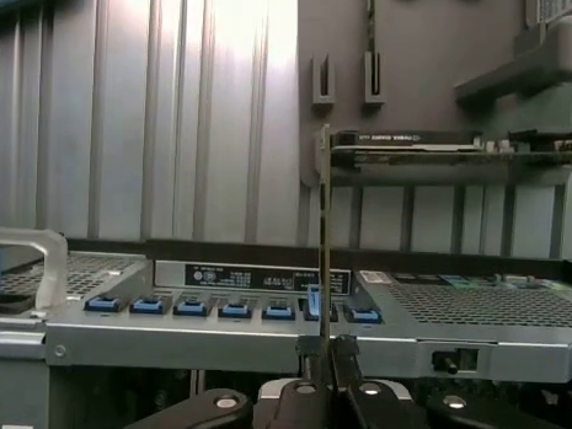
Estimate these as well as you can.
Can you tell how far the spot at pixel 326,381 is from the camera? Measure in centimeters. Approx. 11.7 cm
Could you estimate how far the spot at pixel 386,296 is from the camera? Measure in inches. Approx. 11.1 in
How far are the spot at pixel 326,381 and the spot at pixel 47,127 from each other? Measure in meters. Approx. 0.326 m
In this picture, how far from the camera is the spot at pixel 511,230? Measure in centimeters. Approx. 37.2 cm
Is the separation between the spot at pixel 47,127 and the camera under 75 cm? Yes
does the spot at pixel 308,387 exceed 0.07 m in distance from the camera Yes
